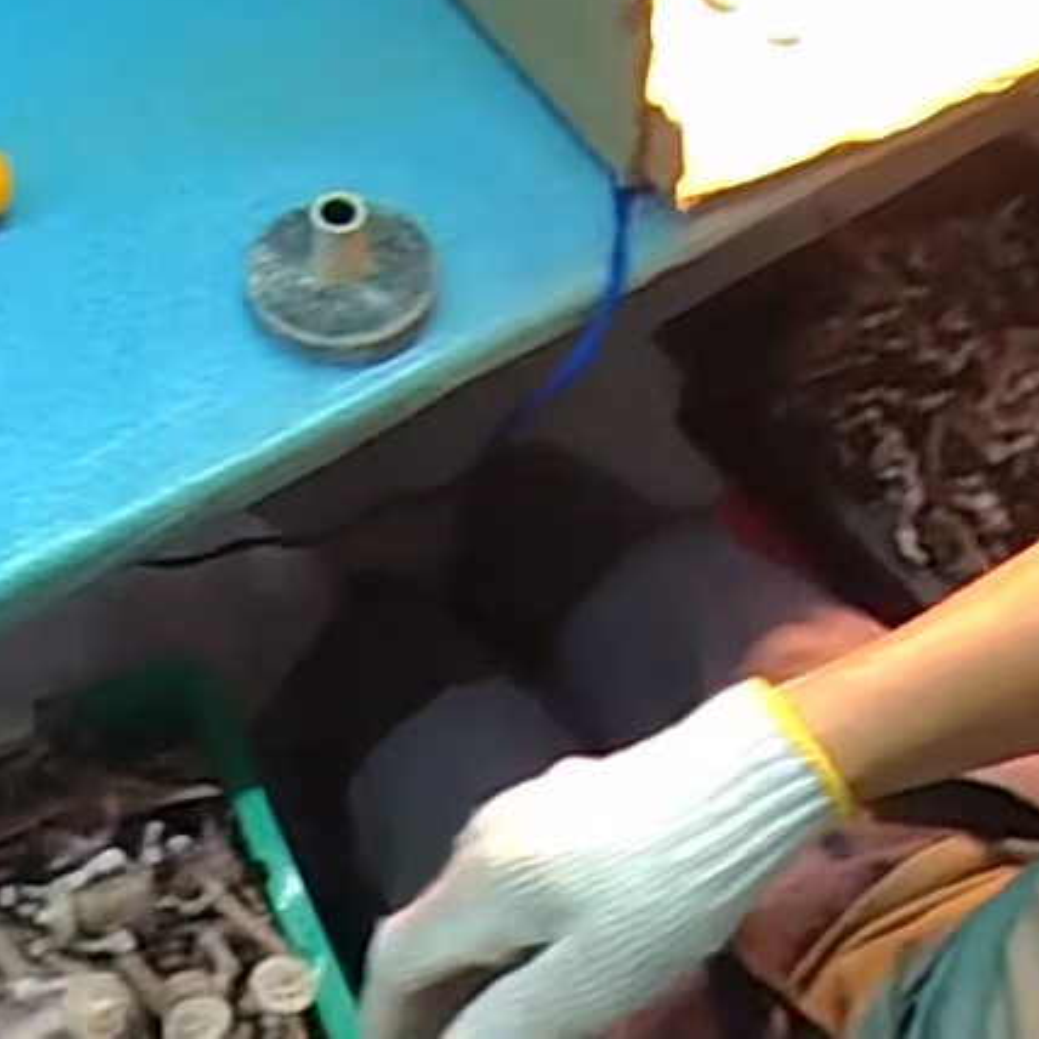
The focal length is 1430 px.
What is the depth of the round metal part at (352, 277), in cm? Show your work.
Edges: (243, 277), (437, 277)
True size ≈ 8.0 cm
Apparent size = 437 − 243 = 194 px
Depth = focal length × true size ÷ apparent size = 1430 × 8.0 ÷ 194 = 59.0 cm
